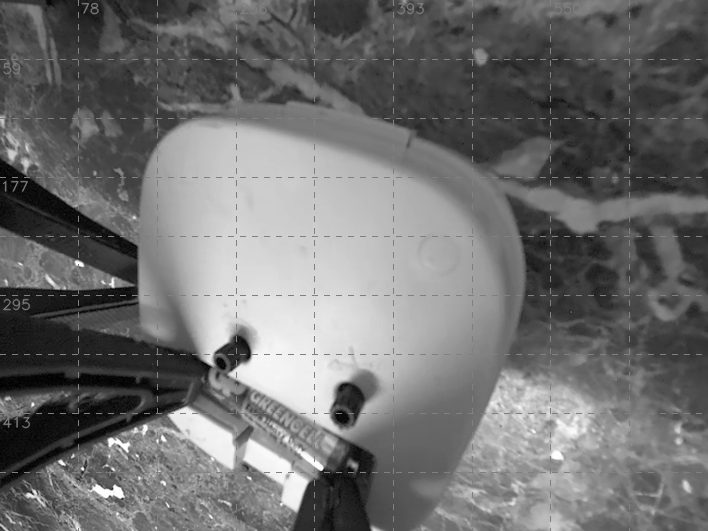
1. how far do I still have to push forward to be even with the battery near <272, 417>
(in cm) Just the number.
0.8
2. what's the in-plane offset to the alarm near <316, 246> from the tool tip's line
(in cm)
0.3 left / 5.8 up
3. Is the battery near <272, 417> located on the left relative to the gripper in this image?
yes
